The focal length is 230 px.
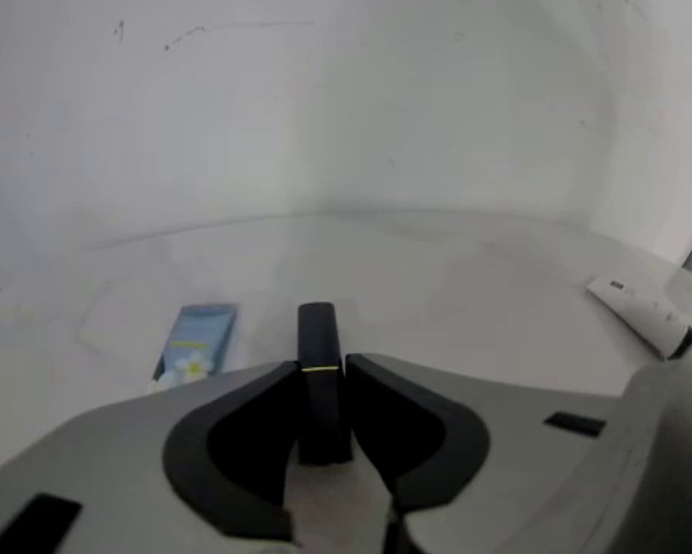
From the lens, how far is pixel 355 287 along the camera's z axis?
156 mm

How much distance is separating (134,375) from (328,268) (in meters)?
0.139

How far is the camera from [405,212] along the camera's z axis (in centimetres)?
23.4

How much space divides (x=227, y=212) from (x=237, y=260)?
0.267 ft

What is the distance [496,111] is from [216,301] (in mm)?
291

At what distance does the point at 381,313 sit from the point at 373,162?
14.1cm

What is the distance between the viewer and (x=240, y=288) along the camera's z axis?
0.479 ft

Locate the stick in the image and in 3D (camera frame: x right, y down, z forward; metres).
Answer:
[319,333], at (-0.013, 0.029, 0.118)

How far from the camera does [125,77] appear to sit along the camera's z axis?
10.7 cm

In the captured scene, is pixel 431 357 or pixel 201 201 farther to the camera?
pixel 201 201

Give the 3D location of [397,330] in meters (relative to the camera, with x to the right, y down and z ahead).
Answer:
(0.029, 0.031, 0.134)

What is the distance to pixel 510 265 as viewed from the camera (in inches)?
7.27

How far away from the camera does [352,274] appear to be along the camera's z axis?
0.164 metres

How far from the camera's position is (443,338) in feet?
0.434

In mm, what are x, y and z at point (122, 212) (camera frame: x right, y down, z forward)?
(-258, -69, 190)

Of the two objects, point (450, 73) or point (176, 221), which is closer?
point (450, 73)

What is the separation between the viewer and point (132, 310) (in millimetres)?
121

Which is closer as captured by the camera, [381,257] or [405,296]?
[405,296]
